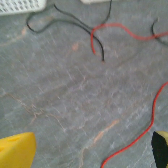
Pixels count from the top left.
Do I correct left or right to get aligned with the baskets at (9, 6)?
The baskets at (9, 6)? left.
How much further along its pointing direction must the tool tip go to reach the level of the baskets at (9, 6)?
10.0 in along the approach axis.
